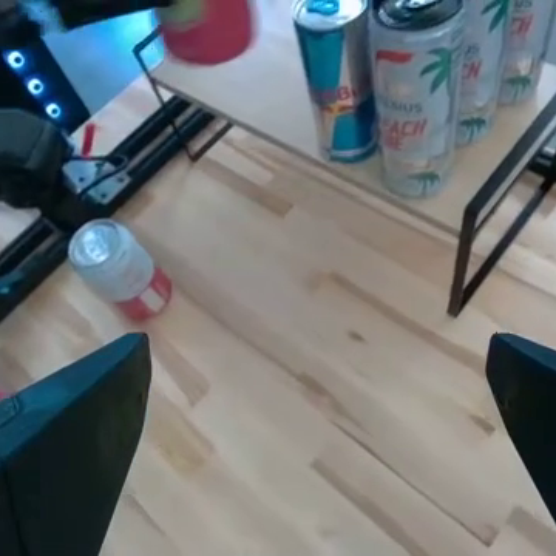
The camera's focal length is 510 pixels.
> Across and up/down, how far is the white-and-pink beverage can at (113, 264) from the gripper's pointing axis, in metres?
left: 0.178, then down: 0.106
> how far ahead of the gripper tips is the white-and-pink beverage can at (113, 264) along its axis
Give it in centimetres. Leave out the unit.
36.5
